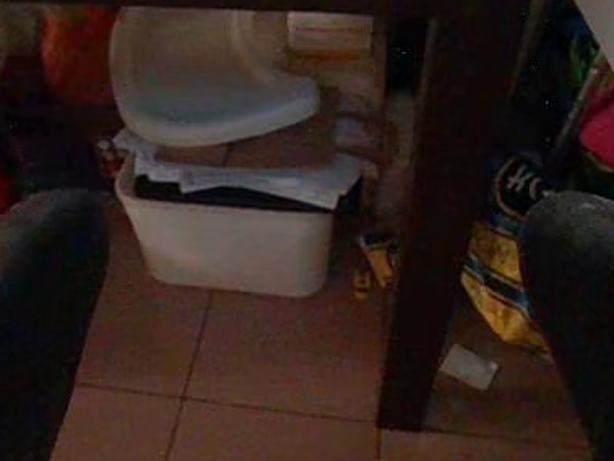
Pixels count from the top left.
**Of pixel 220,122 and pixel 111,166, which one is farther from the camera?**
Pixel 111,166

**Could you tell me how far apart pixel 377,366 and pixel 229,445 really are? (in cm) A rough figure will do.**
23 cm

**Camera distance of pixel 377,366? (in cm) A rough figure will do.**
94 cm

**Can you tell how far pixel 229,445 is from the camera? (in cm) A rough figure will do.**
88 cm

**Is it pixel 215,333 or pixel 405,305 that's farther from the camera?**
Pixel 215,333

